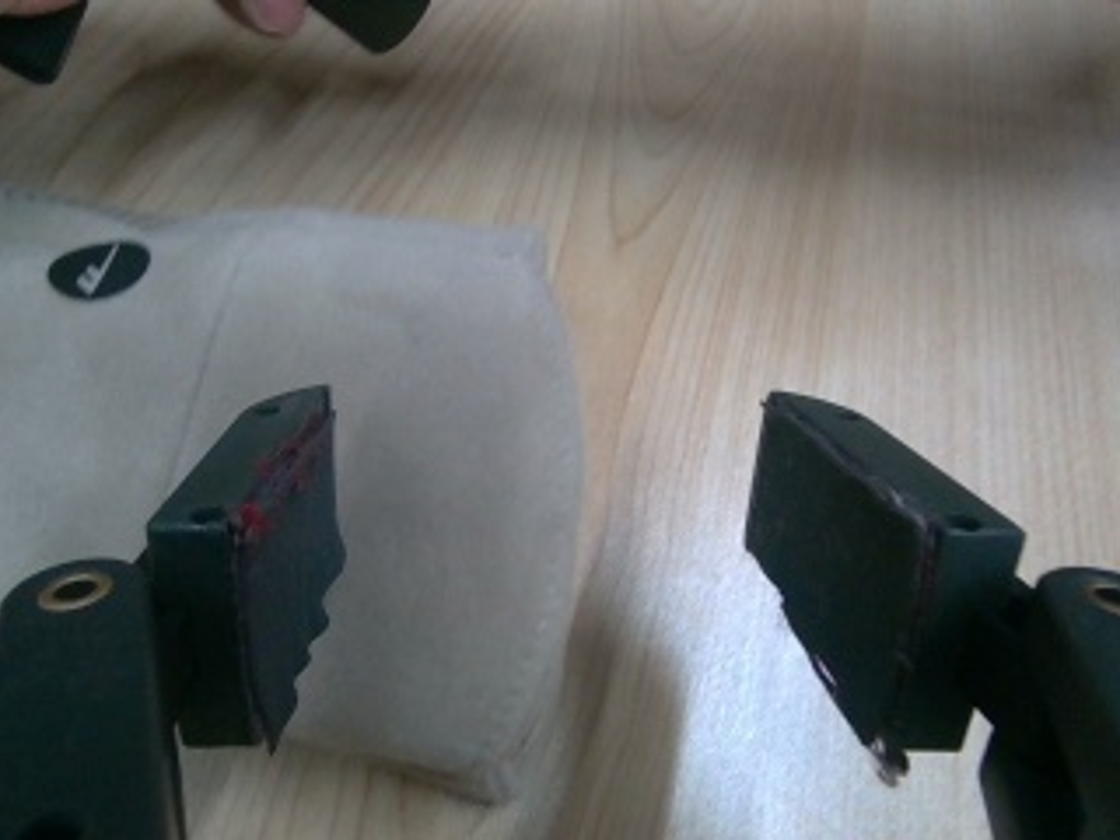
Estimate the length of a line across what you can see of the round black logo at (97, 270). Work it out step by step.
True size ≈ 1.6 cm
Edge pixels: (55, 285), (148, 254)
Apparent size = √((148 - 55)² + (285 - 254)²) = 98 px
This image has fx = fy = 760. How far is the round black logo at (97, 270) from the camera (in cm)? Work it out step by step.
Depth = focal length × true size / apparent size = 760 × 1.6 / 98 = 12.4 cm
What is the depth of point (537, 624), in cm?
10.4
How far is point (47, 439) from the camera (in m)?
0.116
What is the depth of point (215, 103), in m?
0.186
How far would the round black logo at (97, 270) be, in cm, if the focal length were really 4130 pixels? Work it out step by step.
Depth = focal length × true size / apparent size = 4130 × 1.6 / 98 = 67.4 cm
